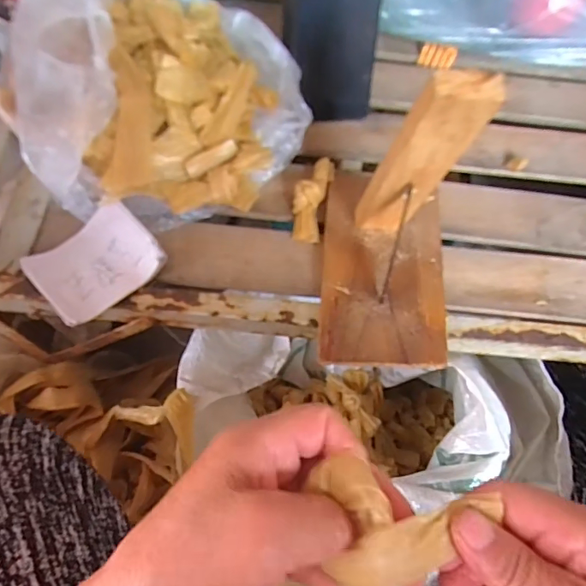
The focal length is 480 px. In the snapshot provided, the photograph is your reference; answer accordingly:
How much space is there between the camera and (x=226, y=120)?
16.54 inches

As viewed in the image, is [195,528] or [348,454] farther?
[348,454]

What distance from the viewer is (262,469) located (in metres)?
0.19

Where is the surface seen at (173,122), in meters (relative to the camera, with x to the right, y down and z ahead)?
(-0.102, -0.145, 0.407)

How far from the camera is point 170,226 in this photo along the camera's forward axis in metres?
0.42

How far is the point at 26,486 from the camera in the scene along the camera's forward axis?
12.46 inches

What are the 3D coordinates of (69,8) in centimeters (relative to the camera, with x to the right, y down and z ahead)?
(-17.8, -22.7, 37.9)

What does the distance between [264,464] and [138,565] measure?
5.7 centimetres

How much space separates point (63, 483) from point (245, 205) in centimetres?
25.8

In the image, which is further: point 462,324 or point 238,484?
point 462,324

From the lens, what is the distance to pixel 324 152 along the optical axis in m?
0.47

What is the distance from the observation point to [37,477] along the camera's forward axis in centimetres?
32.4

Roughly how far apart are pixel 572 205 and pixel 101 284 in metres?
0.43

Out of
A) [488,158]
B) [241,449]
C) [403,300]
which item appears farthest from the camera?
[488,158]

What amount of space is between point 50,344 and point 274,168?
0.32 m

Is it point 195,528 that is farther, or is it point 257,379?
point 257,379

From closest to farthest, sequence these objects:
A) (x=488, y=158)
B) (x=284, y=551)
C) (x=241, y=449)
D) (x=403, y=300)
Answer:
(x=284, y=551) < (x=241, y=449) < (x=403, y=300) < (x=488, y=158)

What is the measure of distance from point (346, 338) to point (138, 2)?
0.38 m

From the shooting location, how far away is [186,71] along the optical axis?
417 mm

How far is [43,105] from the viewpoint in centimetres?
36.7

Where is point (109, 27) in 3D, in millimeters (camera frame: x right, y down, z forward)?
(-160, -231, 415)

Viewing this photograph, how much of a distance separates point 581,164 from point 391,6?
0.25 m

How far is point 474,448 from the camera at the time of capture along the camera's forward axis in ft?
1.32
